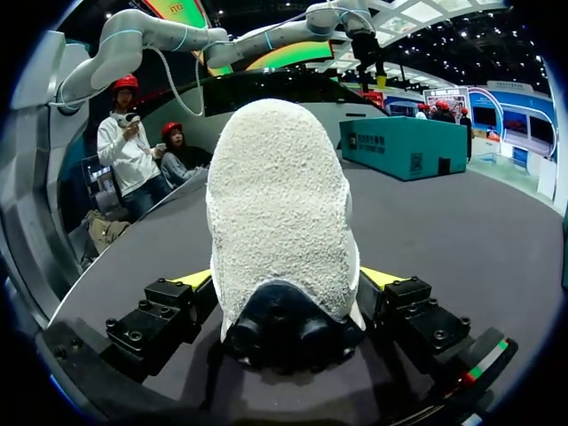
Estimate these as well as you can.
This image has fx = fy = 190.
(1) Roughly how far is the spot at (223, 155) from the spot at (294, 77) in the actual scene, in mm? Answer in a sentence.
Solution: The estimated distance from the spot at (294, 77) to the spot at (223, 155) is 2793 millimetres.
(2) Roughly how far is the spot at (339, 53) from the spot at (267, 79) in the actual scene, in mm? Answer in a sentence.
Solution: The estimated distance from the spot at (267, 79) to the spot at (339, 53) is 4258 millimetres.
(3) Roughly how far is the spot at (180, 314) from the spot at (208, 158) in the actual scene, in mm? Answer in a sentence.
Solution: The estimated distance from the spot at (208, 158) to the spot at (180, 314) is 2674 millimetres.
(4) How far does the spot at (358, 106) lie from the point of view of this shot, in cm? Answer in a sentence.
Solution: The spot at (358, 106) is at a depth of 242.3 centimetres.
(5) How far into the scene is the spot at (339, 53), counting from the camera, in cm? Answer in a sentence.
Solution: The spot at (339, 53) is at a depth of 442.7 centimetres.
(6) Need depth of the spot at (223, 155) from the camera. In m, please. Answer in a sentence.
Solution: Relative to the camera, the spot at (223, 155) sits at a depth of 0.060 metres.
